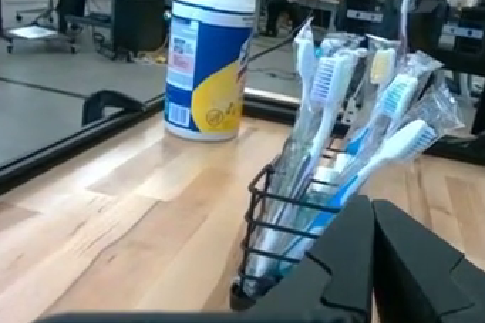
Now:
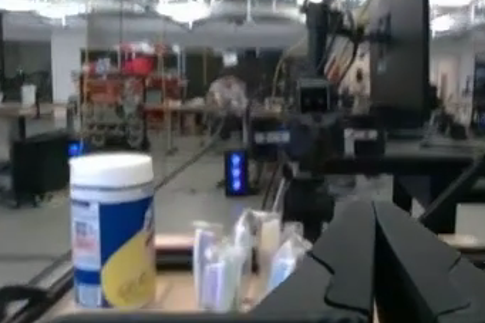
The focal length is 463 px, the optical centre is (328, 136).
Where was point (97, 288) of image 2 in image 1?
[186, 109]
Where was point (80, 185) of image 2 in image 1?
[184, 2]
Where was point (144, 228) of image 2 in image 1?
[238, 60]
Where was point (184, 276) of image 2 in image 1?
[266, 125]
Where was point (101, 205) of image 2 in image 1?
[201, 25]
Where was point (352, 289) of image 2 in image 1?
on the gripper
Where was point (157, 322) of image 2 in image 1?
on the gripper
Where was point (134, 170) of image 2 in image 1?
out of view
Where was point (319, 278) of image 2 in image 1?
on the gripper
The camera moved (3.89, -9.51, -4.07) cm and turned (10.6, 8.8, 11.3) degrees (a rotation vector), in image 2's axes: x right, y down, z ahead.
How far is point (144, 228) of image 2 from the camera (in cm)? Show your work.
Match in image 1: (238, 60)
Lens distortion: small
Without the rotation = (238, 60) rotated by (-10.6, -8.8, -11.3) degrees = (158, 171)
Parallax in y = 171 - 228 = -57 px
Pixels from centre = 171 - 136 = 35 px
Depth = (focal length * move down - pixels from centre * move ahead) / parallax = (463 * (-9.51) - 35 * (-4.07)) / (-57) = (-4403.13 - (-142.45)) / (-57) = -4260.68 / (-57) = 74.7 cm
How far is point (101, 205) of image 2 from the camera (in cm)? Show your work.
Match in image 1: (201, 25)
Lens distortion: small
Without the rotation = (201, 25) rotated by (-10.6, -8.8, -11.3) degrees = (113, 143)
Parallax in y = 143 - 205 = -62 px
Pixels from centre = 143 - 136 = 7 px
Depth = (focal length * move down - pixels from centre * move ahead) / parallax = (463 * (-9.51) - 7 * (-4.07)) / (-62) = (-4403.13 - (-28.49)) / (-62) = -4374.64 / (-62) = 70.6 cm
